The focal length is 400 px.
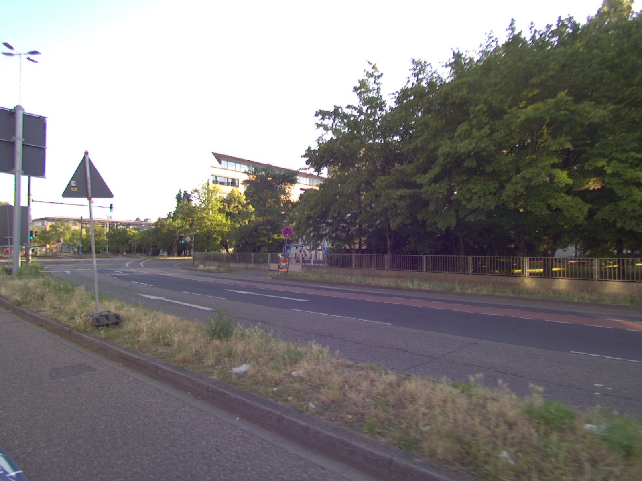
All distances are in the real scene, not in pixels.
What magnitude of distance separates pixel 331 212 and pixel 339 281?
5.34m

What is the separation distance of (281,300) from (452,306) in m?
5.05

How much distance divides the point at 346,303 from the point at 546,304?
21.3 ft

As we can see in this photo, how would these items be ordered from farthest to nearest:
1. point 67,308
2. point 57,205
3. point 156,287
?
point 57,205 → point 156,287 → point 67,308

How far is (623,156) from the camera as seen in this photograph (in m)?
16.2

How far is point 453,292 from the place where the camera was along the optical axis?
15.3 metres

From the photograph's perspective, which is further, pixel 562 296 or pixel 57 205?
pixel 57 205

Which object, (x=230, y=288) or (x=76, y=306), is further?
(x=230, y=288)

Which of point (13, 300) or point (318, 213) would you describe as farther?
point (318, 213)

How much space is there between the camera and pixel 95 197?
22.2 ft

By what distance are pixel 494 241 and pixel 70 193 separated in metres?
22.6

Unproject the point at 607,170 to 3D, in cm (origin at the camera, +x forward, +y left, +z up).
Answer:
(1510, -1035, 247)

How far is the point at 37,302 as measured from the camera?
965 centimetres

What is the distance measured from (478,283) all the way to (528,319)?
32.0 ft

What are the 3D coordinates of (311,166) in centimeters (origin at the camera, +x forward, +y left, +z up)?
(2578, 64, 461)

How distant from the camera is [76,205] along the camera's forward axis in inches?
1512

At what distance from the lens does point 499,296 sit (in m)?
14.2

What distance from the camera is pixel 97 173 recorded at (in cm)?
676

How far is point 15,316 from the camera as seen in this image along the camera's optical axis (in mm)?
8514

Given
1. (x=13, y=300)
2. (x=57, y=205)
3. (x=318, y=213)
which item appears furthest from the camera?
(x=57, y=205)

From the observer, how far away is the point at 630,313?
443 inches

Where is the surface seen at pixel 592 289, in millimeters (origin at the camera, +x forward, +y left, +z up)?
(15661, -10211, -1794)

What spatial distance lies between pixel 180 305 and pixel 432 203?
12.5m
